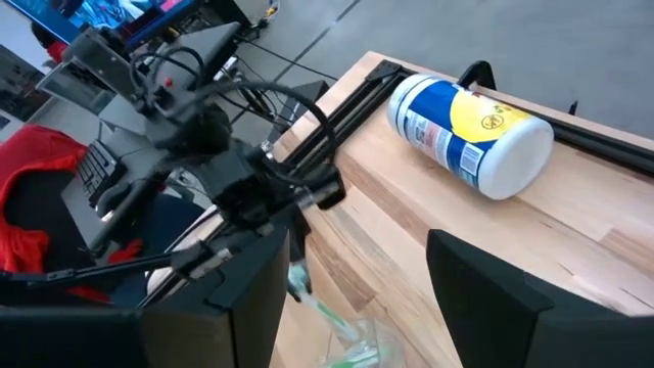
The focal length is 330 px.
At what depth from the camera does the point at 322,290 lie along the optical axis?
0.511 m

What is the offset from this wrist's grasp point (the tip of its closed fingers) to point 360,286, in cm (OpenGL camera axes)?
(3.6, -12.7, -37.2)

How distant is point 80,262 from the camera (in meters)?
1.345

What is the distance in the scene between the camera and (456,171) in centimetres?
43.5

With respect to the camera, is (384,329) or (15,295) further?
(15,295)

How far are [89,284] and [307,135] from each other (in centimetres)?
49.0

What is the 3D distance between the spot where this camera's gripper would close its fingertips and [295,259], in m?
0.194

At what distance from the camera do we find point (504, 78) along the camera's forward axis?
1669 millimetres

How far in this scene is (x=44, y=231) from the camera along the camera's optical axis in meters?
1.273

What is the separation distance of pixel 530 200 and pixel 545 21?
71.16 inches

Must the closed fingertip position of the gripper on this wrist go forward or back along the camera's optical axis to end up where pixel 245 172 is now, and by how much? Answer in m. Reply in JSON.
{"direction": "forward", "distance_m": 0.175}

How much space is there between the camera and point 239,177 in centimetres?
28.3

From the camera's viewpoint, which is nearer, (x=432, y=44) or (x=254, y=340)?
(x=254, y=340)

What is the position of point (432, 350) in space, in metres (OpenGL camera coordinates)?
(0.123, -0.192, -0.388)

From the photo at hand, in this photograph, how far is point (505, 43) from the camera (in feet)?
5.899

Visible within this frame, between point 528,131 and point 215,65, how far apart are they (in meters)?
0.908

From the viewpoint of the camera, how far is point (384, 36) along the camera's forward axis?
2450 millimetres

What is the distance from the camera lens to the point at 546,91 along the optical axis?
4.931ft

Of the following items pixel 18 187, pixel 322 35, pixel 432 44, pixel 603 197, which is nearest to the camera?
pixel 603 197

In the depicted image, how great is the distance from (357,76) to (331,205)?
0.492m

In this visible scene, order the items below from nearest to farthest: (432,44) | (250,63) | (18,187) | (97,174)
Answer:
(97,174)
(18,187)
(432,44)
(250,63)

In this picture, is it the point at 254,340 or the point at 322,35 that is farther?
the point at 322,35

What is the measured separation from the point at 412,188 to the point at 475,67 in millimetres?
231

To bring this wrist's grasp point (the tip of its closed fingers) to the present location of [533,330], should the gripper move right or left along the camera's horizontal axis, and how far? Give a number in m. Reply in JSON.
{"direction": "right", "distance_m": 0.026}

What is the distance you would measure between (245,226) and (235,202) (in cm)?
2.5

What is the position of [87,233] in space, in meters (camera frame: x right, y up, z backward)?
(-0.671, -0.133, -0.922)

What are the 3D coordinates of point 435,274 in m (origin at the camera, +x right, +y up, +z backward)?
(0.032, -0.026, -0.098)
